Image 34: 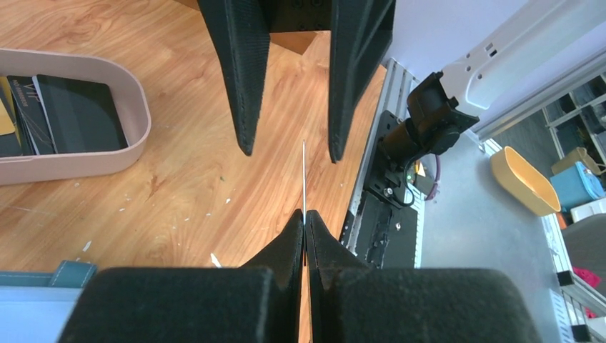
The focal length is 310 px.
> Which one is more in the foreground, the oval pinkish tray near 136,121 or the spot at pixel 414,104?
Out of the oval pinkish tray near 136,121 and the spot at pixel 414,104, closest to the camera is the oval pinkish tray near 136,121.
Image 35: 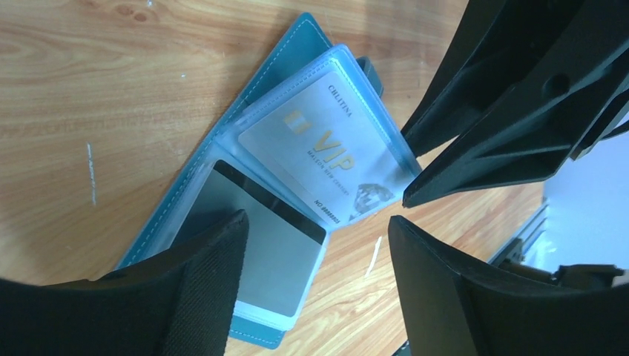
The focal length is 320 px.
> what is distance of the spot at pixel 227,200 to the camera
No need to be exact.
Measured from the camera, the spot at pixel 227,200 is 0.14 m away.
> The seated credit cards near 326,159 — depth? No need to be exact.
By my estimate, the seated credit cards near 326,159 are 0.16 m from the camera.
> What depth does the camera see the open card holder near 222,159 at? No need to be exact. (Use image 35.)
In camera coordinates, the open card holder near 222,159 has a depth of 0.14 m.
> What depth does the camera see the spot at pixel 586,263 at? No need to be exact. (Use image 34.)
From the lens, the spot at pixel 586,263 is about 1.23 m away.
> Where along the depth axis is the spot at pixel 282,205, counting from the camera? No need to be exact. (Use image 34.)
The scene depth at the spot at pixel 282,205 is 0.36 m.
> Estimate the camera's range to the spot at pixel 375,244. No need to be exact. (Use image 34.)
The spot at pixel 375,244 sits 0.40 m from the camera.
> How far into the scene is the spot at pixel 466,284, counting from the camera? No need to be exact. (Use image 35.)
Measured from the camera, the spot at pixel 466,284 is 0.07 m away.
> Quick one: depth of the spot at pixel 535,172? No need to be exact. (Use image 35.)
Looking through the camera, the spot at pixel 535,172 is about 0.17 m away.
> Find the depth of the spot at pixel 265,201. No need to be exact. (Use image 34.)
The range from the camera to the spot at pixel 265,201 is 0.35 m.
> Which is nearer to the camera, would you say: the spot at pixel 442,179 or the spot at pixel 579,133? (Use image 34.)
Of the spot at pixel 442,179 and the spot at pixel 579,133, nearest the camera position is the spot at pixel 442,179.
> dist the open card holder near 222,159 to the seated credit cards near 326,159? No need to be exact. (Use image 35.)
Straight-line distance, the open card holder near 222,159 to the seated credit cards near 326,159: 0.05 m.
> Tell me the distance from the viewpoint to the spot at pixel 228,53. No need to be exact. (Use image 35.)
The spot at pixel 228,53 appears at a camera distance of 0.15 m.
